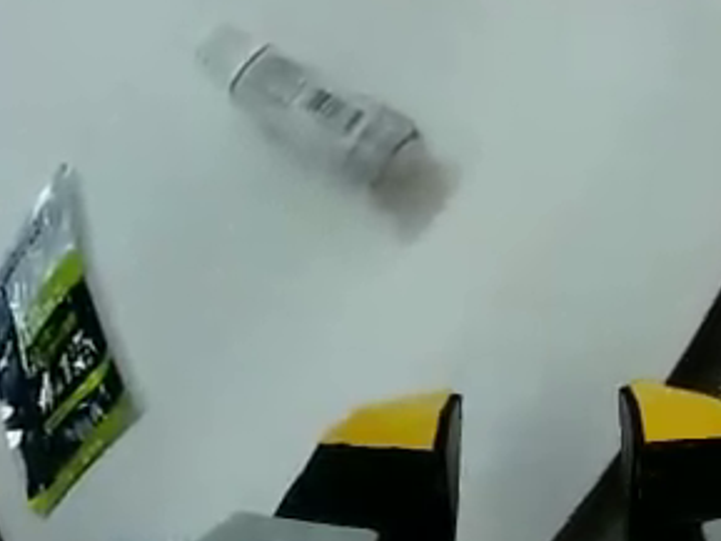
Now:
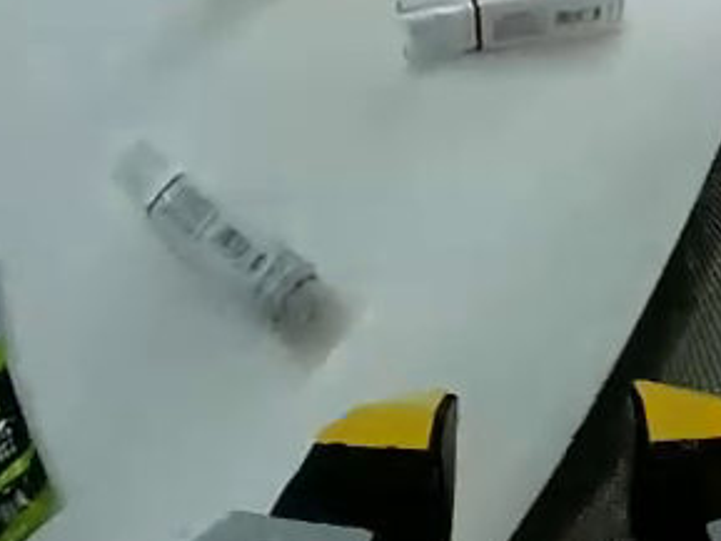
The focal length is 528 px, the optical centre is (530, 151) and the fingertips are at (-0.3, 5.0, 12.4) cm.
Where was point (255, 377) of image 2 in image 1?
[350, 250]
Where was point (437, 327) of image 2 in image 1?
[553, 189]
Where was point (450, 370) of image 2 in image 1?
[556, 244]
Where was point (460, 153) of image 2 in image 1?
[573, 5]
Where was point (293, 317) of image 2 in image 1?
[392, 181]
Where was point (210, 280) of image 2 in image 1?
[301, 149]
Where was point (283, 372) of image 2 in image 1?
[381, 242]
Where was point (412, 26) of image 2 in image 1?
out of view
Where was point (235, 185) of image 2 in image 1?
[327, 54]
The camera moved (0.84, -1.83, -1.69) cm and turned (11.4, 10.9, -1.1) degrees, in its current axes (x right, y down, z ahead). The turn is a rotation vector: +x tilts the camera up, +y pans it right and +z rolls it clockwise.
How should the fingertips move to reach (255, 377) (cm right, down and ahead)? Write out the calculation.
In image 1: (350, 250)
Lens distortion: too large to triangulate
Estimated depth ≈ 16.1 cm
Right of the camera ≈ -10.0 cm
Down from the camera ≈ 8.3 cm
From the fingertips = (right, down, depth) - fingertips = (-10.0, 8.3, 16.1) - (-0.3, 5.0, 12.4) = (-9.7, 3.3, 3.7) cm
Would closing now pinch that exact spot? no
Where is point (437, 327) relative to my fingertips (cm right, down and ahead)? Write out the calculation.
In image 1: (553, 189)
Lens distortion: too large to triangulate
Estimated depth ≈ 17.9 cm
Right of the camera ≈ -3.3 cm
Down from the camera ≈ 6.3 cm
From the fingertips = (right, down, depth) - fingertips = (-3.3, 6.3, 17.9) - (-0.3, 5.0, 12.4) = (-3.0, 1.3, 5.5) cm
Would closing now pinch that exact spot? no
